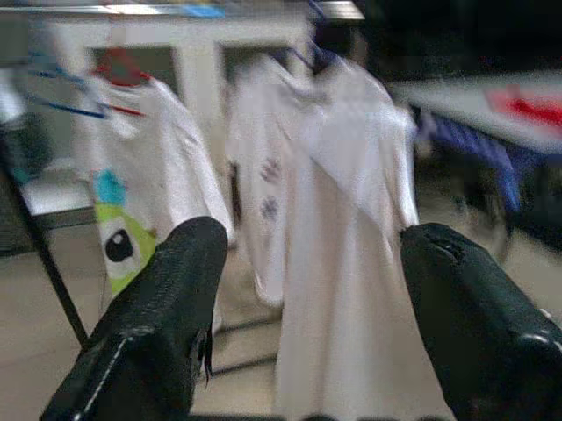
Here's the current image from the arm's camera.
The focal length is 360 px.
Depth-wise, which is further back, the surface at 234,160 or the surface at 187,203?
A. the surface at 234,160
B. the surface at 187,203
A.
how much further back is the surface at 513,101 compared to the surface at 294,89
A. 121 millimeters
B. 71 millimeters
A.
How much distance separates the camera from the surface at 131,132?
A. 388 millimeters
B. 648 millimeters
B.
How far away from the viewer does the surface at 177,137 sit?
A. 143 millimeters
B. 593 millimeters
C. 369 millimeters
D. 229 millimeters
B.
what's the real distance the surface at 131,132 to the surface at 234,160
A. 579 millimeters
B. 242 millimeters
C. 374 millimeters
B.
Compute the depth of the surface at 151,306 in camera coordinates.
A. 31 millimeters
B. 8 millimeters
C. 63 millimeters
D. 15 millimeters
C.
